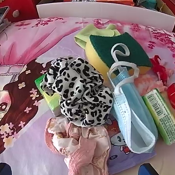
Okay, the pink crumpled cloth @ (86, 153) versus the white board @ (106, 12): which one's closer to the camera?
The pink crumpled cloth.
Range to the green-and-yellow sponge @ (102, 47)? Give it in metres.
0.197 metres.
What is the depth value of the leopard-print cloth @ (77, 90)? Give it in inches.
5.5 inches.
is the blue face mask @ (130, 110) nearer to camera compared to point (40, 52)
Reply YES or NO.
YES.
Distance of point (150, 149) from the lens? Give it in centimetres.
12.1 centimetres.
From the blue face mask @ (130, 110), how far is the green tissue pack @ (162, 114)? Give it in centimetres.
4.6 centimetres.
